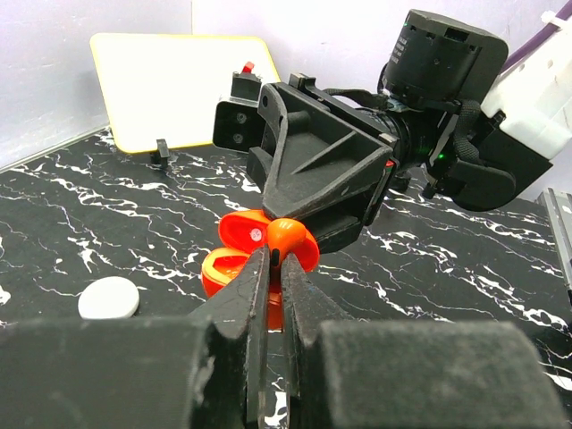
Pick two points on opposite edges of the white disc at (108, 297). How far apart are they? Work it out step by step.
Actual size ~ 4.9 cm
Opposite edges: (79, 297), (138, 297)
Size in pixels = 138 - 79 = 59 px
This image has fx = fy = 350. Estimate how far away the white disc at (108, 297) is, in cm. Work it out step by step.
Depth = focal length * actual size / size in pixels = 350 * 4.9 / 59 = 29.1 cm
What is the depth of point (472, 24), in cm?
53.4
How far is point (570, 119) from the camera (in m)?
0.244
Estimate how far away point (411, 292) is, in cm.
38.0
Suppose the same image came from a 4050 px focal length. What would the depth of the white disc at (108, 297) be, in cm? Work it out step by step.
Depth = focal length * actual size / size in pixels = 4050 * 4.9 / 59 = 336.4 cm
